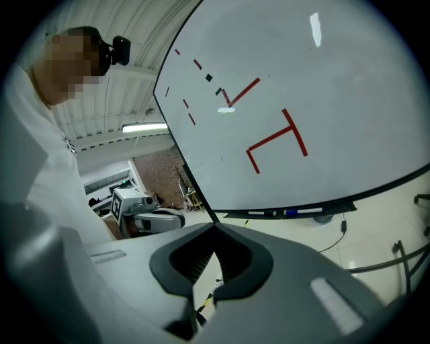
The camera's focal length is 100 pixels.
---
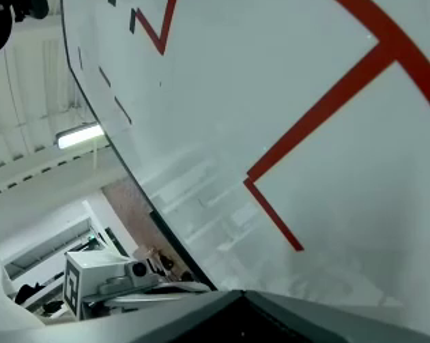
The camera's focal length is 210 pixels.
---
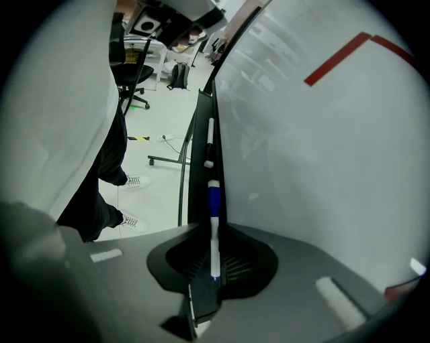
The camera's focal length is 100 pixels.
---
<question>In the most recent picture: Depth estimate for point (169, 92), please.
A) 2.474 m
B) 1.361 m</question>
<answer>B</answer>
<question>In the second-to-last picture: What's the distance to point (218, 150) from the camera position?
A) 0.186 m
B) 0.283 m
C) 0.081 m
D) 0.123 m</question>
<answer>A</answer>
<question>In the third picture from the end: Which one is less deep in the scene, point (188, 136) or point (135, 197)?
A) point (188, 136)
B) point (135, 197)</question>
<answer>B</answer>
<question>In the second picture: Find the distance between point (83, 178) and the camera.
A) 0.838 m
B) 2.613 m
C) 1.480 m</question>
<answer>B</answer>
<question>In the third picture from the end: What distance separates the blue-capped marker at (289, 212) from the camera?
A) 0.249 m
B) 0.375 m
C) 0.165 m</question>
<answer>A</answer>
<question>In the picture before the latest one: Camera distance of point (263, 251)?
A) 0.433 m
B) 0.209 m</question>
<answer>B</answer>
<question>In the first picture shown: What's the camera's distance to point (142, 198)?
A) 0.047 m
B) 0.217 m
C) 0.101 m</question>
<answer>B</answer>
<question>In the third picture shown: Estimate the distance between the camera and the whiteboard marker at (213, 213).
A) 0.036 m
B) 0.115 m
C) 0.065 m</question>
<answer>B</answer>
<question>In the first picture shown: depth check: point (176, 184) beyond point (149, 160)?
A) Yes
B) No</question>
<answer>B</answer>
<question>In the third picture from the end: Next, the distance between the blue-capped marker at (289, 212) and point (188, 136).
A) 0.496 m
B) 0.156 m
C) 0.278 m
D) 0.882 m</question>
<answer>A</answer>
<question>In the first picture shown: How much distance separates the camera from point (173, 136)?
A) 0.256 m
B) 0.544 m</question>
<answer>B</answer>
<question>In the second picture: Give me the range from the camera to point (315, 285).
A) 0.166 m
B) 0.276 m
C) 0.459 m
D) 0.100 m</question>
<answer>A</answer>
